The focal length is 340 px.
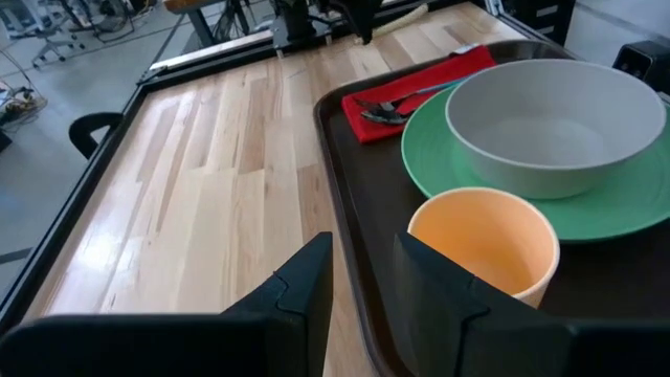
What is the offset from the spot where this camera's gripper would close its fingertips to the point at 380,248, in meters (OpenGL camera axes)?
(0.032, -0.036, -0.218)

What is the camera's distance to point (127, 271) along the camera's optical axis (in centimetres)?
38.4

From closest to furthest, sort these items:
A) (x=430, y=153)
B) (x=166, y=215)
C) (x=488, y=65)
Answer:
1. (x=430, y=153)
2. (x=166, y=215)
3. (x=488, y=65)

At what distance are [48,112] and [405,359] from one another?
4.213 m

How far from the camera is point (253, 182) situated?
0.447 meters

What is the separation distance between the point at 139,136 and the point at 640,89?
0.708 meters

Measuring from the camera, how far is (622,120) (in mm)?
309

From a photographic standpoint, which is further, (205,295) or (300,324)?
(205,295)

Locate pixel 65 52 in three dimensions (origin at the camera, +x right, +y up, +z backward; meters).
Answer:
(-3.537, 1.800, -4.365)

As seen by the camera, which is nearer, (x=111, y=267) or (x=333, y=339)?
(x=333, y=339)

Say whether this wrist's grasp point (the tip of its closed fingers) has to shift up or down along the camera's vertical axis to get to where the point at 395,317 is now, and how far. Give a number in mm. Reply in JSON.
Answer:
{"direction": "down", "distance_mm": 84}

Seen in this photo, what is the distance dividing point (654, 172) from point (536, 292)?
0.218m

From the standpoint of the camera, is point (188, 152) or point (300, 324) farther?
point (188, 152)

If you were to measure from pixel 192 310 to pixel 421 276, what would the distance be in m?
0.312

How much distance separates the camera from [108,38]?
4.619 meters

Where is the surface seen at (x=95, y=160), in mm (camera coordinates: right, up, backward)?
(-403, 51, -561)

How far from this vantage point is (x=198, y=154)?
52.9 cm

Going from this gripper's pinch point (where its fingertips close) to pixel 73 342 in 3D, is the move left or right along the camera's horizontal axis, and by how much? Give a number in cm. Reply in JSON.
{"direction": "left", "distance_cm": 3.8}

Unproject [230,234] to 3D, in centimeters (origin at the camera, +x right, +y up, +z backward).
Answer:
(-12.2, -4.9, -39.0)

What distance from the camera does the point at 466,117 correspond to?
36.8 centimetres

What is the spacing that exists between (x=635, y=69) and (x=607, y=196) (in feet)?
0.621

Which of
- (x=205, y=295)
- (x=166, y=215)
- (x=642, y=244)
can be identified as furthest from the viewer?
(x=166, y=215)

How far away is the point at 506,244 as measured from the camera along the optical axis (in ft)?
0.806

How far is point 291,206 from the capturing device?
40.0 centimetres

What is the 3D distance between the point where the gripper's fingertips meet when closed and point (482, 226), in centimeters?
16.9

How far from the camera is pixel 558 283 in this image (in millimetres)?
266

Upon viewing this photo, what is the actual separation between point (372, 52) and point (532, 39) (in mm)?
268
